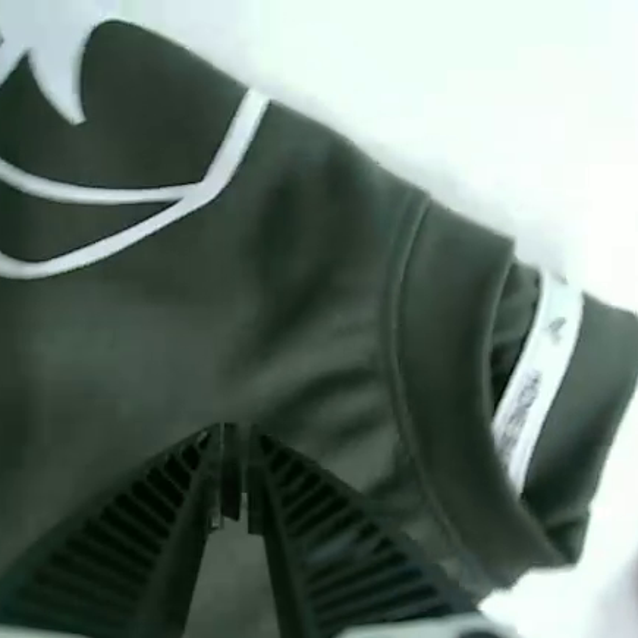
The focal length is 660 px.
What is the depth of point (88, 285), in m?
0.16
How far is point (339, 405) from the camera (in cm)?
16.5
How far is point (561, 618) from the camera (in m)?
0.18
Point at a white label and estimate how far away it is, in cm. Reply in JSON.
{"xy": [534, 382], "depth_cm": 15.9}
